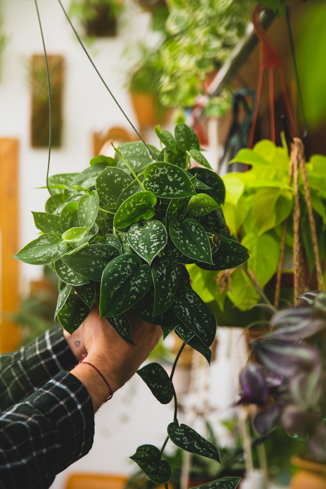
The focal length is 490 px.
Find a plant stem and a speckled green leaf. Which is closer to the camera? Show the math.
Plant stem: at (128, 166), depth: about 61.8 cm
Speckled green leaf: at (195, 314), depth: about 55.6 cm
Depths: 55.6 < 61.8
Closer: speckled green leaf
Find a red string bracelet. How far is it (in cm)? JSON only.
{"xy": [100, 373], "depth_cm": 60.2}
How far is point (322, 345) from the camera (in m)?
0.406
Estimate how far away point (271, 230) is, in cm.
77.5
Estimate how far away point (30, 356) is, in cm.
80.9
